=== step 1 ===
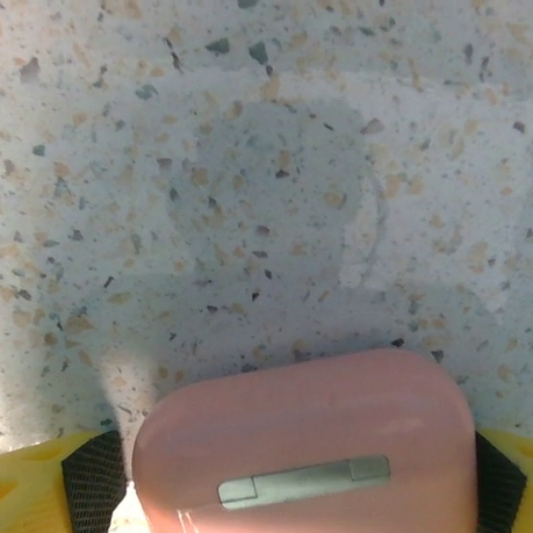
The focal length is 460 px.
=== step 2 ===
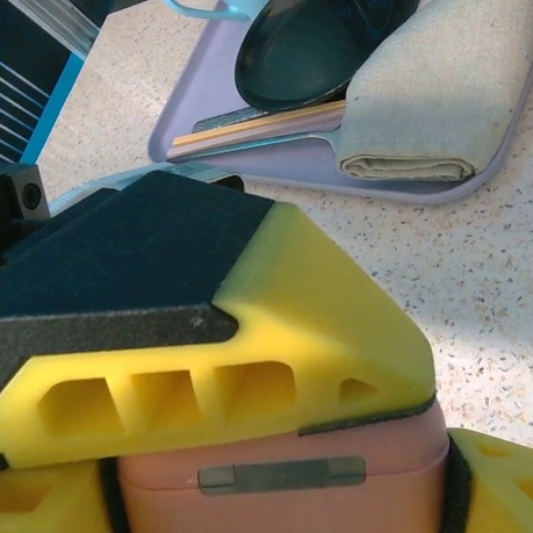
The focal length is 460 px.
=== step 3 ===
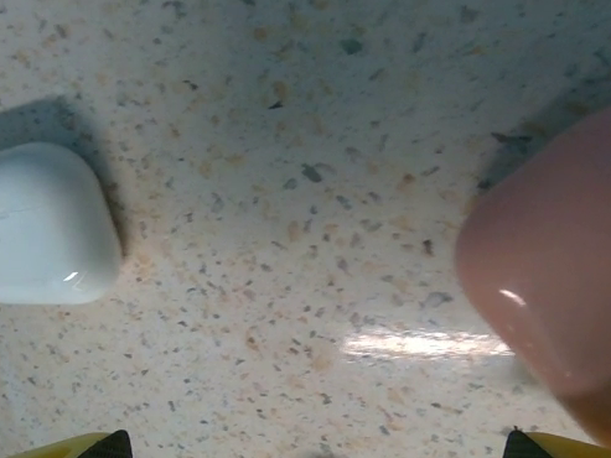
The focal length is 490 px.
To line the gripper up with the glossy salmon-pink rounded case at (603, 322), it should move 4.6cm to the right and 3.1cm up.
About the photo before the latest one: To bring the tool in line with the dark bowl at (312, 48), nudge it right.
